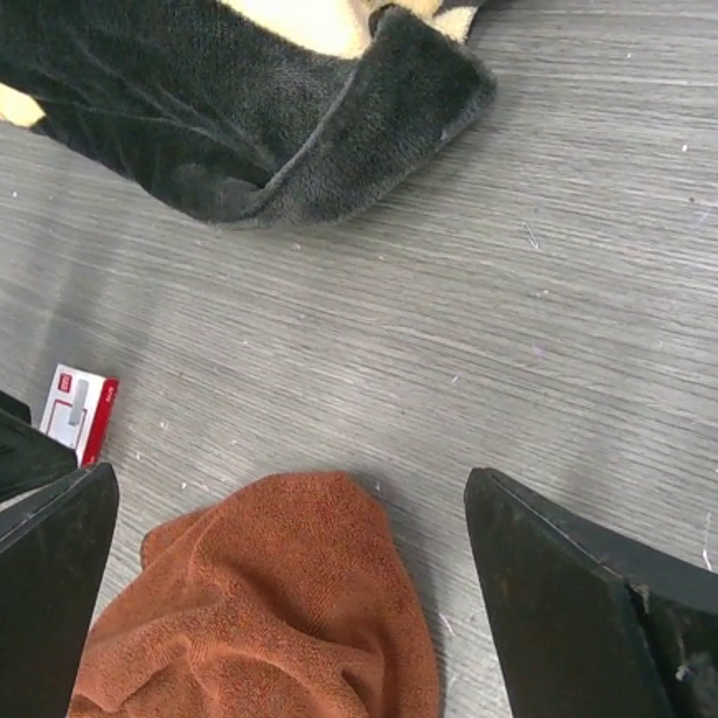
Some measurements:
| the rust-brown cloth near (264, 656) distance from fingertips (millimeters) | 103 |
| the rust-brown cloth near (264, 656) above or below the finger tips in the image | below |
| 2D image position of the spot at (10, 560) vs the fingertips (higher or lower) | lower |
